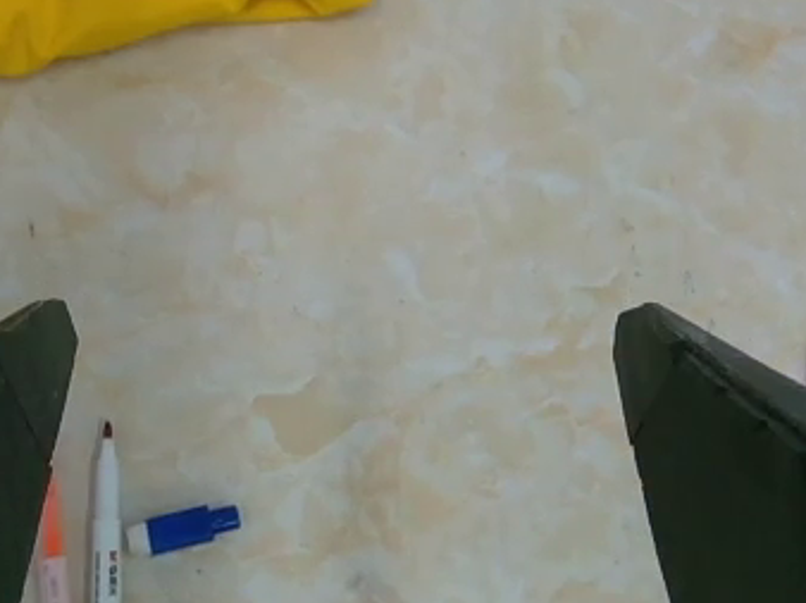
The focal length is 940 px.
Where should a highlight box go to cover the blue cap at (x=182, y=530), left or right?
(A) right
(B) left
(B)
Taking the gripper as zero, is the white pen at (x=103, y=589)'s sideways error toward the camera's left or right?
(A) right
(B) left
(B)
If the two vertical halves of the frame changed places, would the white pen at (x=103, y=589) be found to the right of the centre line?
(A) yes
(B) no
(A)
